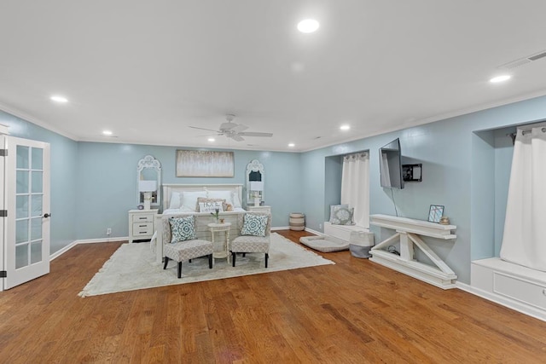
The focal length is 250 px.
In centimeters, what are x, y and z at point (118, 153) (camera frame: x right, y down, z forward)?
(-382, -72, 626)

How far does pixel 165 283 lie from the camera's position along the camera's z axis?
12.0ft

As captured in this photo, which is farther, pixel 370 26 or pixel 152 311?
pixel 152 311

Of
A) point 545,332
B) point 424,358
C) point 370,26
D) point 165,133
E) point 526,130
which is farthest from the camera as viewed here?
point 165,133

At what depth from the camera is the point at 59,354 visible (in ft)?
7.09

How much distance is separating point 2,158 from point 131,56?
9.45 feet

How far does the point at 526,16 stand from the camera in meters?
1.57

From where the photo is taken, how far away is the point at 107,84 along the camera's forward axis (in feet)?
8.83

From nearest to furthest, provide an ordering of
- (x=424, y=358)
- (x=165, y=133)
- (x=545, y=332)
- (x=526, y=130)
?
1. (x=424, y=358)
2. (x=545, y=332)
3. (x=526, y=130)
4. (x=165, y=133)

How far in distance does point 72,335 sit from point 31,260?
2.17 metres

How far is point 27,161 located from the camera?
376cm

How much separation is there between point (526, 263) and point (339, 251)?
2902 millimetres

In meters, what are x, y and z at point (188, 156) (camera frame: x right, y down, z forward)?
(-2.31, -0.70, 6.89)

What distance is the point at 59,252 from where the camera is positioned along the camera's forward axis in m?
5.01

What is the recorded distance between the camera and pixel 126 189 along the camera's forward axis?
6305mm

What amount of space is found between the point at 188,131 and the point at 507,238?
5414 millimetres

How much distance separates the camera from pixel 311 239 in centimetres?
622

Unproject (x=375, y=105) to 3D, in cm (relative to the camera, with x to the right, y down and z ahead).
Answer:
(138, -103, 341)

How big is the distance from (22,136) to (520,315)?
22.9 feet

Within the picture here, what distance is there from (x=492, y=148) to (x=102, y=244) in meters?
7.70

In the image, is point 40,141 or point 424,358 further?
point 40,141

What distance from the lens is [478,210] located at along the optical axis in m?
3.50

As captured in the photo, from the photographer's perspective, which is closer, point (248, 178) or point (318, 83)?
point (318, 83)
